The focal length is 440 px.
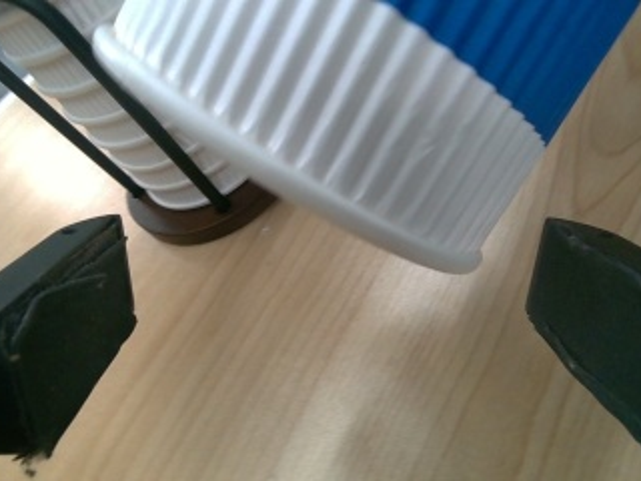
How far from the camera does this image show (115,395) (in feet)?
0.604

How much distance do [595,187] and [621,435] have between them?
3.33 inches

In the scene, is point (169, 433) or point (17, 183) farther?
point (17, 183)

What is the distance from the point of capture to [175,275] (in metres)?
0.210

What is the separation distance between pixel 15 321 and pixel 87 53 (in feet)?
0.351

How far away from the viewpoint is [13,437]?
0.210 feet

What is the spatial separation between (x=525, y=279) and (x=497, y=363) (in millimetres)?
31

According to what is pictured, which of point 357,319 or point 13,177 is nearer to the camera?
point 357,319

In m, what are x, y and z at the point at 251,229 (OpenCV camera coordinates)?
(-0.034, -0.005, 0.208)

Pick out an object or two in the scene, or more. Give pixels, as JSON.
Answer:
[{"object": "paper cup", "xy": [329, 111]}]

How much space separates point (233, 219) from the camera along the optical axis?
0.669 feet

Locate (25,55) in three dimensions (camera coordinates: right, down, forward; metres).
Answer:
(-0.103, -0.064, 0.146)

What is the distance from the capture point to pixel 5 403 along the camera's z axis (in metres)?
0.062

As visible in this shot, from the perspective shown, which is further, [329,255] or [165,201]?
[165,201]

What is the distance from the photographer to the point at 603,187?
6.28 inches

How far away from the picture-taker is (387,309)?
163mm

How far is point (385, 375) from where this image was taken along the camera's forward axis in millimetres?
150
